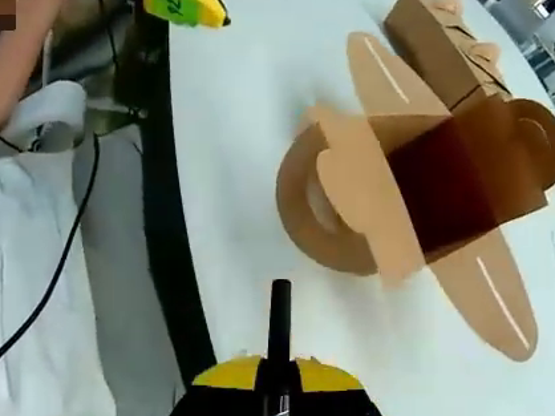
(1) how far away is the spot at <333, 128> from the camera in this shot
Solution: approx. 13.6 centimetres
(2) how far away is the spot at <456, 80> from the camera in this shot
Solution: approx. 26.3 centimetres
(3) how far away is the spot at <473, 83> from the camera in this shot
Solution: approx. 23.9 centimetres
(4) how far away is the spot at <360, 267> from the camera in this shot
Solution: approx. 12.4 centimetres
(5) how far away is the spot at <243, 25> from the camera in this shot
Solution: approx. 27.7 centimetres
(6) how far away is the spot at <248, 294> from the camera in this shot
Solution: approx. 19.3 centimetres
